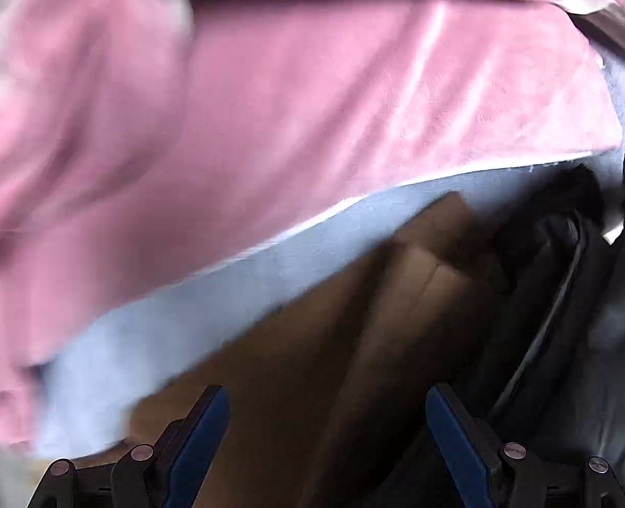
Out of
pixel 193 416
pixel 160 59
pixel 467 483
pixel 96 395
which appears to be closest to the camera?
pixel 467 483

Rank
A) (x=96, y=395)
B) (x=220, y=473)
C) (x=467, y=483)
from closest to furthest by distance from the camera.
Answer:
(x=467, y=483), (x=220, y=473), (x=96, y=395)

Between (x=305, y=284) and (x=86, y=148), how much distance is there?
0.16m

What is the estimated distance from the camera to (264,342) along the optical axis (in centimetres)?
20.8

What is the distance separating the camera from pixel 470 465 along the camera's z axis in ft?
0.20

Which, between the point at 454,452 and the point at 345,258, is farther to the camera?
the point at 345,258

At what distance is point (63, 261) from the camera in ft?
0.50

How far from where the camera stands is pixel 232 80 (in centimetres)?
13.3

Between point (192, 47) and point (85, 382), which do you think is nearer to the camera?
point (192, 47)

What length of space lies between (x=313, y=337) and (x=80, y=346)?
22.8 centimetres

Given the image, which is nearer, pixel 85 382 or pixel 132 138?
pixel 132 138

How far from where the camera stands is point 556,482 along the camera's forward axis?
0.152ft

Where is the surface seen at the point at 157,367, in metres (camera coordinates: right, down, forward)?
(-0.136, 0.093, 0.239)

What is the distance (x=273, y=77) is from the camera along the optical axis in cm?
13.4

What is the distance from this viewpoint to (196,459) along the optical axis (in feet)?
0.24

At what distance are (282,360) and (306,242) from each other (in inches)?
3.08

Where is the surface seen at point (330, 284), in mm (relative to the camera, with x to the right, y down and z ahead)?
(11, 19, 197)

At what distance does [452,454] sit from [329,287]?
0.432 ft

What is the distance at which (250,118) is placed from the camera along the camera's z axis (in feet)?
0.47

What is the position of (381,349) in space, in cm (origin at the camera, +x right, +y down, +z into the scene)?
(3.4, 4.6, 14.8)

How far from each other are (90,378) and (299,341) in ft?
0.75

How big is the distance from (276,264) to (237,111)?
0.10 metres

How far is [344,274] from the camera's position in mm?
194
